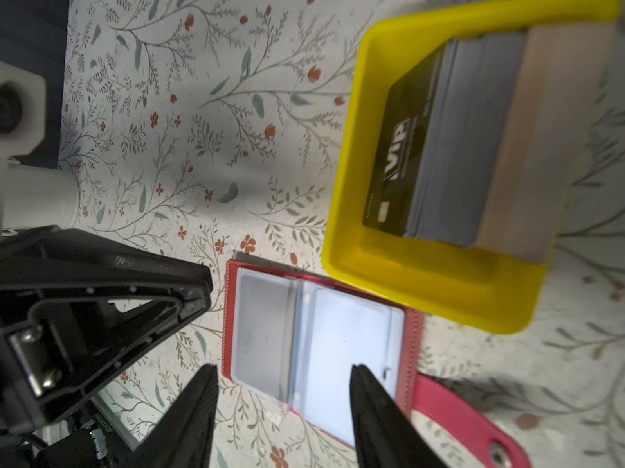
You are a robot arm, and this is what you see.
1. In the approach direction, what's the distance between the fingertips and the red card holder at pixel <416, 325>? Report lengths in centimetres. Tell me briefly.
5.7 centimeters ahead.
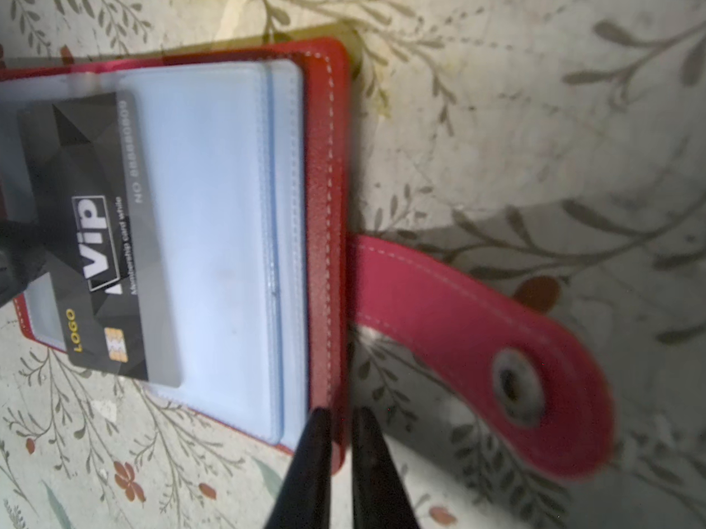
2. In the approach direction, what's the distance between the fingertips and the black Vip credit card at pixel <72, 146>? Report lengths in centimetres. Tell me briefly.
4.4 centimeters ahead.
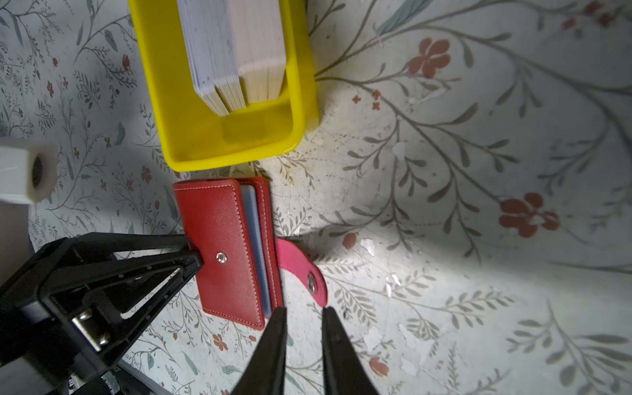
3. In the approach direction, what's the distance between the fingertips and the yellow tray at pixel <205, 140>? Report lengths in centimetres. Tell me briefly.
8.3 centimeters ahead.
